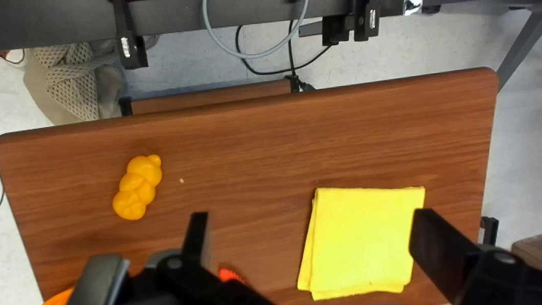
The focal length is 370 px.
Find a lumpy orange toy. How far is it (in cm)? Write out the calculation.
Location: (141, 179)
Edge pixels: (125, 219), (150, 155)
Size in pixels = sqrt((150 - 125)**2 + (219 - 155)**2) = 69 px
Physical size ~ 7.9 cm
Distance from the camera = focal length * physical size / size in pixels = 370 * 7.9 / 69 = 42.4 cm
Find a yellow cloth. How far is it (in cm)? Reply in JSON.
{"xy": [358, 262], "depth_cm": 53.7}
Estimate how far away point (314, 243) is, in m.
0.512
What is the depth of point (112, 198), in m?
0.447
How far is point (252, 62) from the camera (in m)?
1.159
